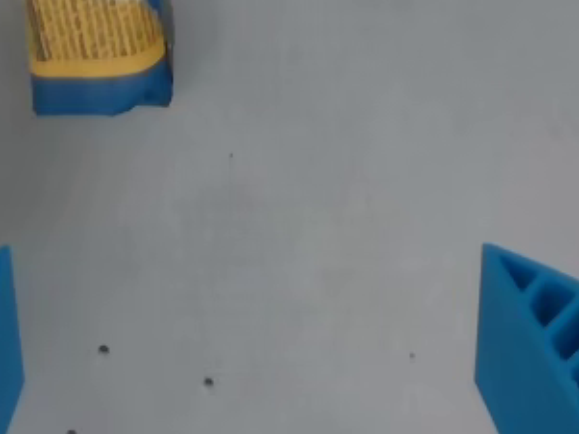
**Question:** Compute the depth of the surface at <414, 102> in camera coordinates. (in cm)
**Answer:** Around 33.3 centimetres.

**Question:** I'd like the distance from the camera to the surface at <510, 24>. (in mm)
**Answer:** Around 323 millimetres.

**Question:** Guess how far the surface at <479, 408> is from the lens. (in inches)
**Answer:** Around 15.0 inches.

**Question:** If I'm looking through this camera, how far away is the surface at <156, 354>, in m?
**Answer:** Around 0.370 metres.

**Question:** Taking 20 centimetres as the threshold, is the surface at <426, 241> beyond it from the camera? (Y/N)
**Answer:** Y.

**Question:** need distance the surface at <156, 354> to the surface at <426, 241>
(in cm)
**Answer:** Around 9.3 centimetres.

